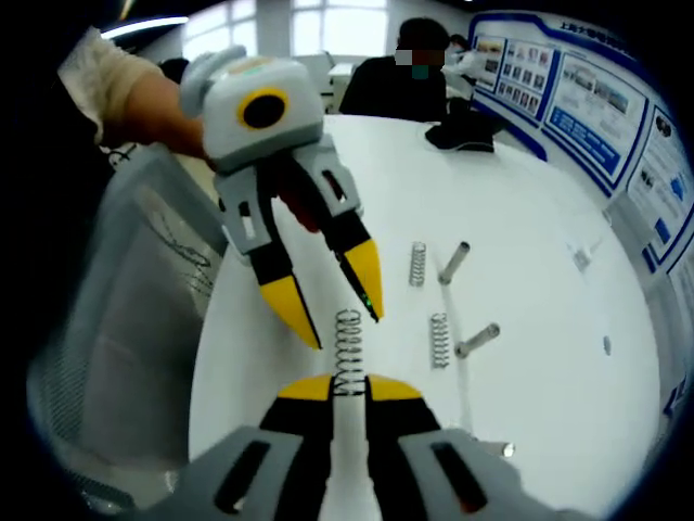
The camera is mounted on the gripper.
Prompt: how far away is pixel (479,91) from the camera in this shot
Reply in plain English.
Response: Around 2.478 m.

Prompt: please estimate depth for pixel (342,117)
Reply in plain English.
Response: Somewhere near 0.542 m.

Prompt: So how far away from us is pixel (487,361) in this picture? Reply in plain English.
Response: It's about 0.186 m away.

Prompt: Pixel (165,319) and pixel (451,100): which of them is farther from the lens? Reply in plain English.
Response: Pixel (451,100) sits farther back.

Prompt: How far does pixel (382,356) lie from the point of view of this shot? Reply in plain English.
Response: Maybe 0.190 m.

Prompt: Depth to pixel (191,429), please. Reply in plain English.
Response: Roughly 0.131 m from the viewpoint.

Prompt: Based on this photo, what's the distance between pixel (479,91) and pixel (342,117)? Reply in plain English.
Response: 3.847 m

